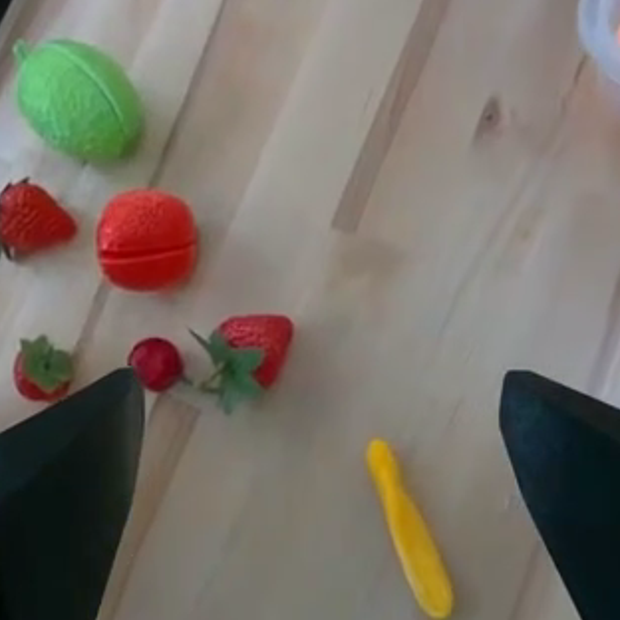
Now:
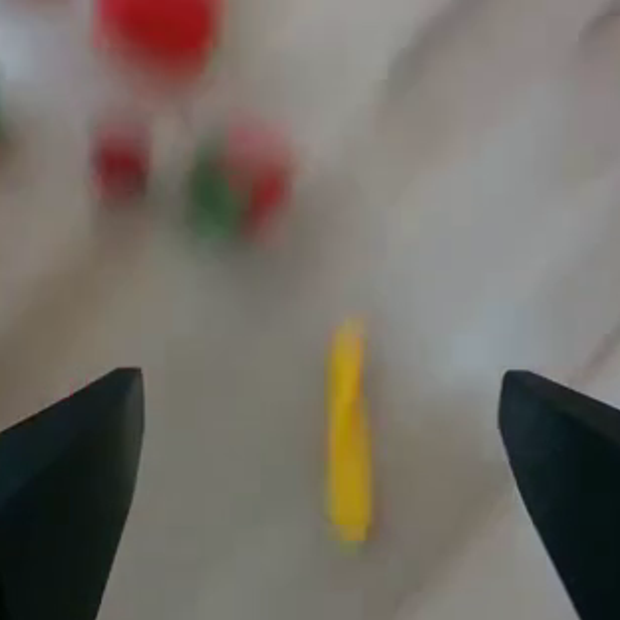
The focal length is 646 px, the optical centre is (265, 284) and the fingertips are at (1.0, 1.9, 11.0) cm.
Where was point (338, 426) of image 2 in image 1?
[395, 523]
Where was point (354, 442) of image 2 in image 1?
[415, 535]
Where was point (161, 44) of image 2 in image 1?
[156, 272]
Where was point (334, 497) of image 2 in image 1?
[415, 587]
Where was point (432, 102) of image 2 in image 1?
[378, 239]
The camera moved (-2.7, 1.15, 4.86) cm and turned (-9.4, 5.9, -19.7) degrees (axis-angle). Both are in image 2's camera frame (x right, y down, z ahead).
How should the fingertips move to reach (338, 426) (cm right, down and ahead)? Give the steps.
Same point in image 1: (395, 523)
Lens distortion: small
Corrected for the turn = (395, 523) rotated by (9.4, -5.9, 19.7) degrees = (258, 425)
Shift in x = 258 - 338 = -80 px
Pixels from centre = 258 - 265 = -7 px
Depth = (focal length * move right - pixels from centre * move ahead) / shift = (646 * (-2.7) - (-7) * 4.86) / (-80) = (-1744.2 - (-34.02)) / (-80) = -1710.18 / (-80) = 21.4 cm
Right of the camera = (x - centre x) * depth / focal length = (338 - 265) * 21.4 / 646 = 2.4 cm
Down from the camera = (y - centre y) * depth / focal length = (426 - 284) * 21.4 / 646 = 4.7 cm
From the fingertips = (right, down, depth) - fingertips = (2.4, 4.7, 21.4) - (1.0, 1.9, 11.0) = (1.4, 2.8, 10.4) cm
Between the fingers? no
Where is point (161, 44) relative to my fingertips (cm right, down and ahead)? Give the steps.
Same point in image 1: (156, 272)
Lens distortion: small
Corrected for the turn = (156, 272) rotated by (9.4, -5.9, 19.7) degrees = (114, 116)
Shift in y = 116 - 44 = 72 px
Pixels from centre = 116 - 284 = -168 px
Depth = (focal length * move down - pixels from centre * move ahead) / shift = (646 * 1.15 - (-168) * 4.86) / 72 = (742.9 - (-816.48)) / 72 = 1559.38 / 72 = 21.7 cm
Right of the camera = (x - centre x) * depth / focal length = (161 - 265) * 21.7 / 646 = -3.5 cm
Down from the camera = (y - centre y) * depth / focal length = (44 - 284) * 21.7 / 646 = -8.1 cm
From the fingertips = (right, down, depth) - fingertips = (-3.5, -8.1, 21.7) - (1.0, 1.9, 11.0) = (-4.5, -10.0, 10.7) cm
Between the fingers? no
